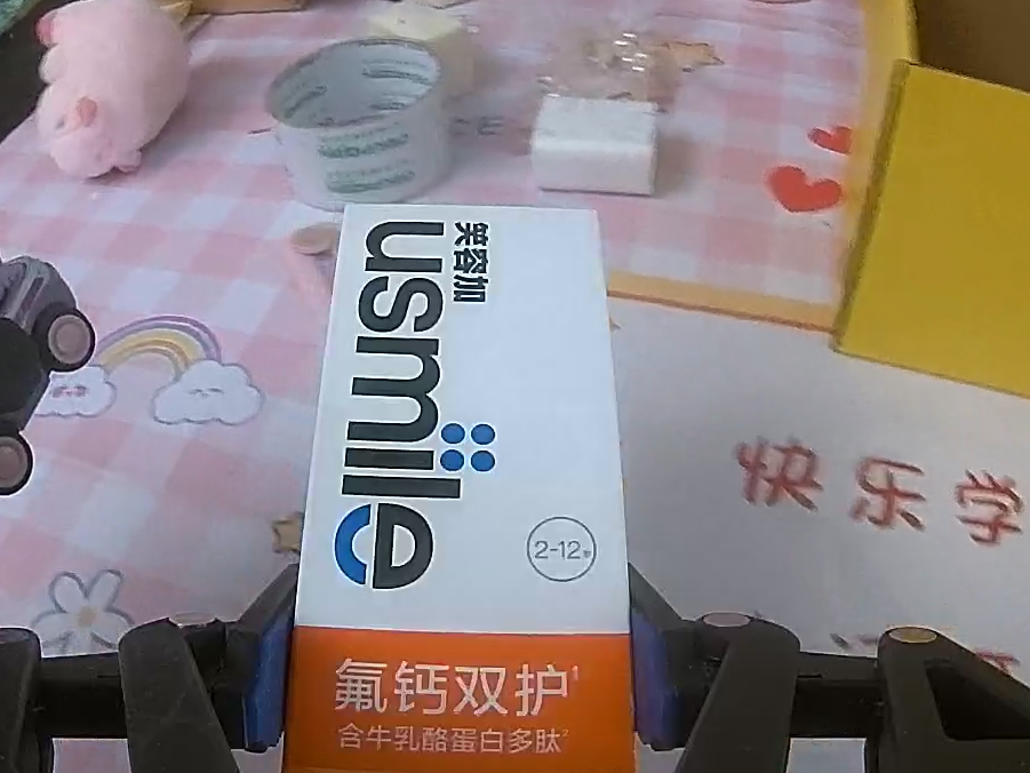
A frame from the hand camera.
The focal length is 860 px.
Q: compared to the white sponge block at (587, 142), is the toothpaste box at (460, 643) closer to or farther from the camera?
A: closer
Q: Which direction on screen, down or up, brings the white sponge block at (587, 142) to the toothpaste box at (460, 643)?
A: down
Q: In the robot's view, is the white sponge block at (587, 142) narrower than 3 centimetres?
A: no
